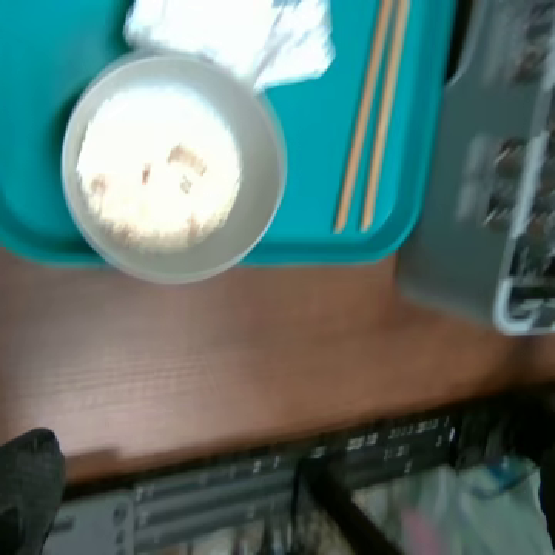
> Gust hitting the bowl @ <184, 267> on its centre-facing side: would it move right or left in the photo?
Left.
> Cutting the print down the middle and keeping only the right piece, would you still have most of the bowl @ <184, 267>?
No.
